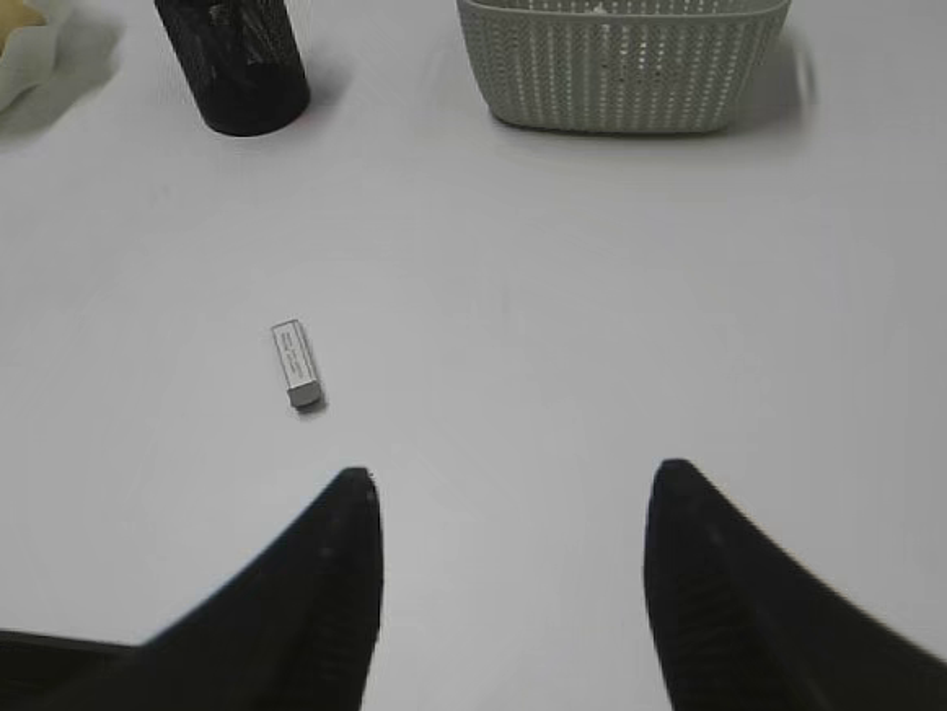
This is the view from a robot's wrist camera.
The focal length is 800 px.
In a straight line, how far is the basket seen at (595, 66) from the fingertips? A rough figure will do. Approx. 0.40 m.
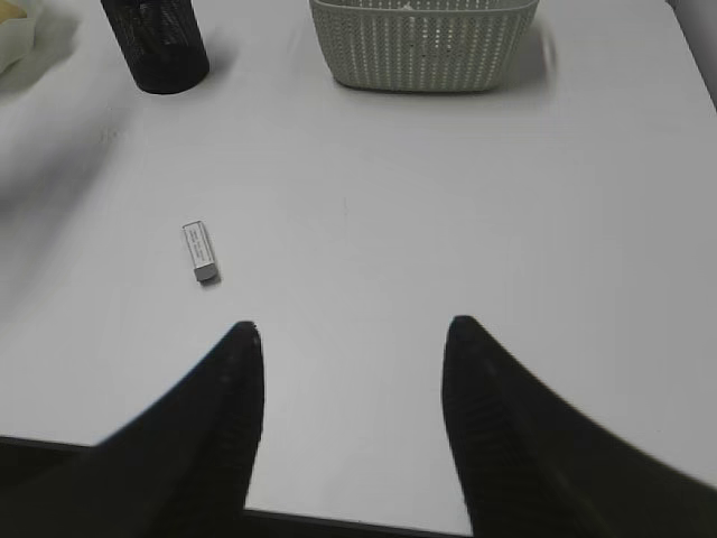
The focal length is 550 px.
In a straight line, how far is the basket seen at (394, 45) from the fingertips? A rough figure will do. Approx. 0.40 m.
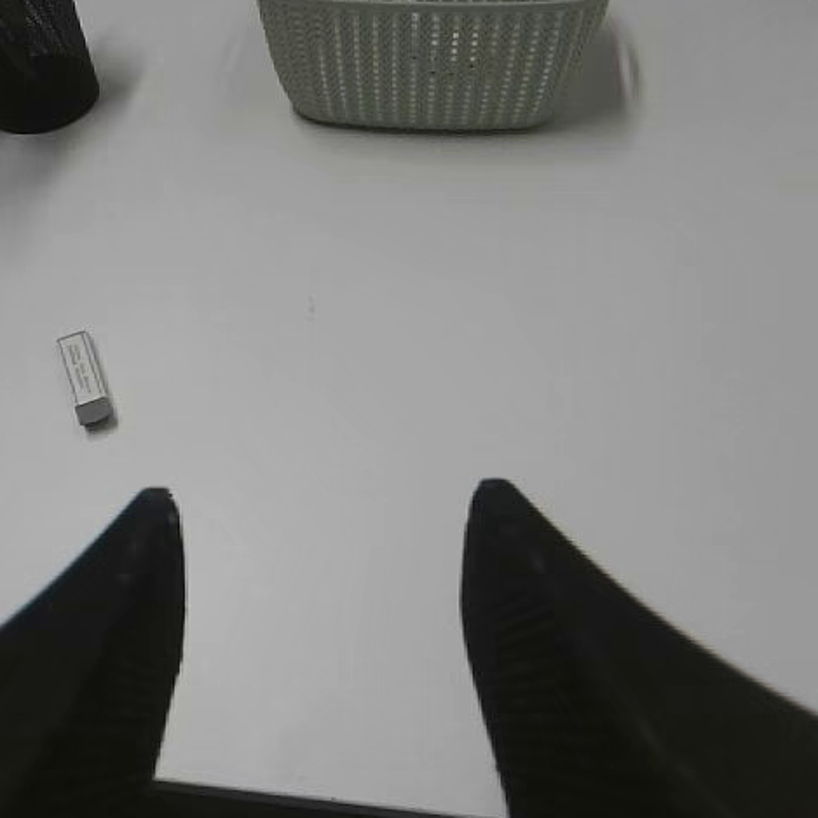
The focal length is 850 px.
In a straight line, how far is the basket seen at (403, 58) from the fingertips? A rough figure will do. Approx. 0.39 m.
